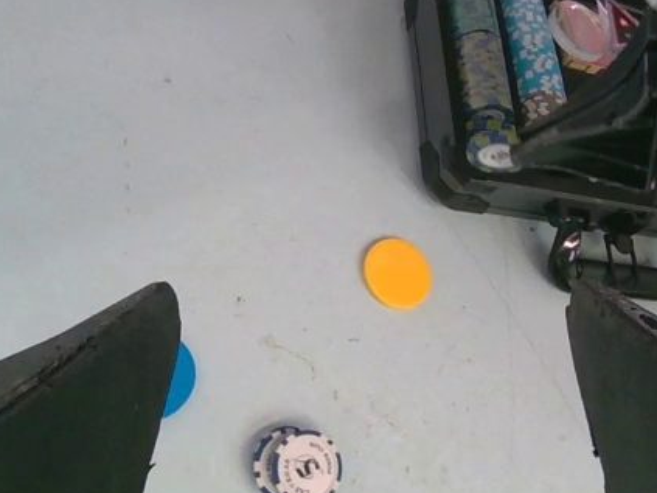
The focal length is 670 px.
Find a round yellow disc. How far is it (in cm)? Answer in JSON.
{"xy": [396, 269], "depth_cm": 45.6}
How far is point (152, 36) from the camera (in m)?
0.454
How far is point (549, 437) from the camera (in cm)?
45.5
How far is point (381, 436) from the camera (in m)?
0.405
